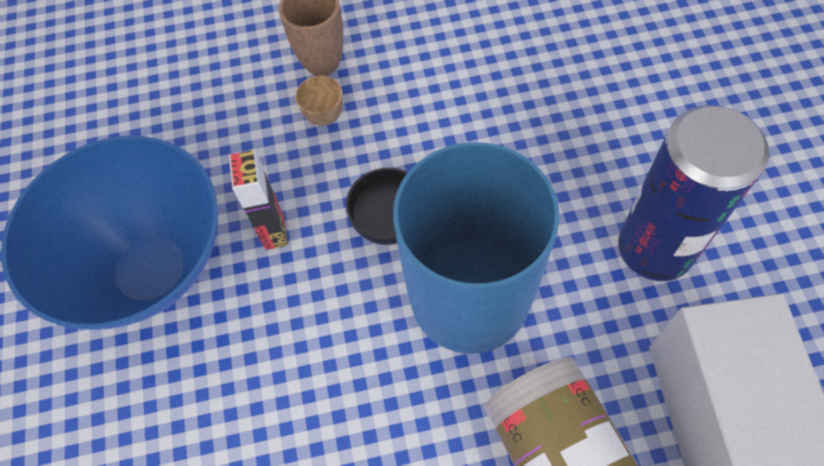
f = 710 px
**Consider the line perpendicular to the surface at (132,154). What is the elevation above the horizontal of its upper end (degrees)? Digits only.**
23

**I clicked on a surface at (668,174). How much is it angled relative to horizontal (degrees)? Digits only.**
90

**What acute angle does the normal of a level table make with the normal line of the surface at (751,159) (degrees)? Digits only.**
0

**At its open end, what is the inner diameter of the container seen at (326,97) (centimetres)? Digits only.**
3.4

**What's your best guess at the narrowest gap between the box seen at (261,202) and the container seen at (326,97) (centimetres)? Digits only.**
8.0

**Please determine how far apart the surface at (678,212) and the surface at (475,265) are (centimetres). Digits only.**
14.2

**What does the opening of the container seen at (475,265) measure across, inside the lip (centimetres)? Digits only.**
8.3

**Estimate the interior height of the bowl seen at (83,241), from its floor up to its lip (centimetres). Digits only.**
6.6

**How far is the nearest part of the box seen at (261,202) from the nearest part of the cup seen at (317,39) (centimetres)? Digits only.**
12.1

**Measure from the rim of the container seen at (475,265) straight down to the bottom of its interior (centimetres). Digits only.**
11.5

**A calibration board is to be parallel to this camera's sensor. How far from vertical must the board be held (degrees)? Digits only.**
63

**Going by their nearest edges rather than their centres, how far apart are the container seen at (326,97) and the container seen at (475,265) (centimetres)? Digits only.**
13.5

